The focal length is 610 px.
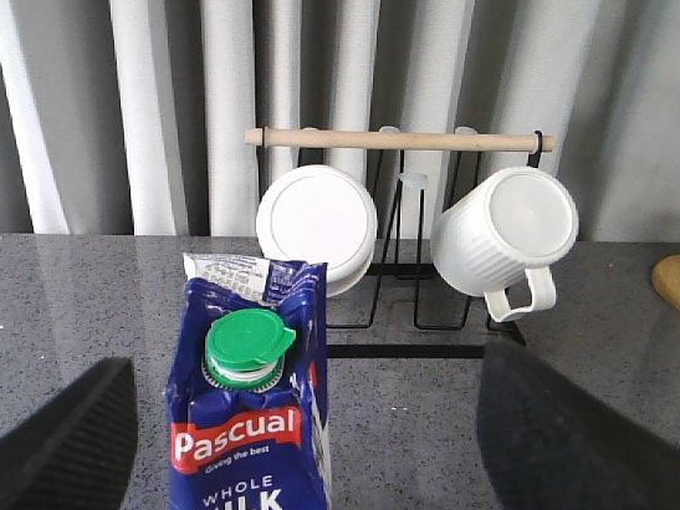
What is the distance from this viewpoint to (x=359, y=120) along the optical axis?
605 mm

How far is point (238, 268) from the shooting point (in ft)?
0.860

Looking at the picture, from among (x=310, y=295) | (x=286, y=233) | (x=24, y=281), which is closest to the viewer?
(x=310, y=295)

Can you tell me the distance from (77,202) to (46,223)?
44 mm

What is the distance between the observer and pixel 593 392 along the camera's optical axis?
0.503 metres

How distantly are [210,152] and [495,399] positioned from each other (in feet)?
1.826

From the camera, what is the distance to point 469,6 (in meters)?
0.551

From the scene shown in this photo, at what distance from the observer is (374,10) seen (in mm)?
544

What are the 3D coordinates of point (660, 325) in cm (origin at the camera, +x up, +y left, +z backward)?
(-6.5, -29.9, -58.5)

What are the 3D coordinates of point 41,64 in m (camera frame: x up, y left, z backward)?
(0.176, 0.274, -0.552)

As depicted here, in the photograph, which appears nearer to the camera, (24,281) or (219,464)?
(219,464)

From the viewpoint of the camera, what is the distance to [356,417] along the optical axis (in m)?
0.460

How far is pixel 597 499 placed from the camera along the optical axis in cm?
7.6

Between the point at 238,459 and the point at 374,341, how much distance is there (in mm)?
304

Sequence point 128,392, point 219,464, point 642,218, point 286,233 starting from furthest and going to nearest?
point 642,218 > point 286,233 > point 219,464 > point 128,392

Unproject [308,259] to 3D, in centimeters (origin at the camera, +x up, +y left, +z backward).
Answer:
(-0.3, 2.2, -42.2)

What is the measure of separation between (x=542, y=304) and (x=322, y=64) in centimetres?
31.9

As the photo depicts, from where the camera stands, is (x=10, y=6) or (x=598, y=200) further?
(x=598, y=200)

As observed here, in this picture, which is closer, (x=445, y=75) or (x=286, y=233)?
(x=286, y=233)

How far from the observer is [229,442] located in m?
0.230

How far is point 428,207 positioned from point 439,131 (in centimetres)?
9.1

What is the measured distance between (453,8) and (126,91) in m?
0.315

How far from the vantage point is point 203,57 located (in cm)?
58.5
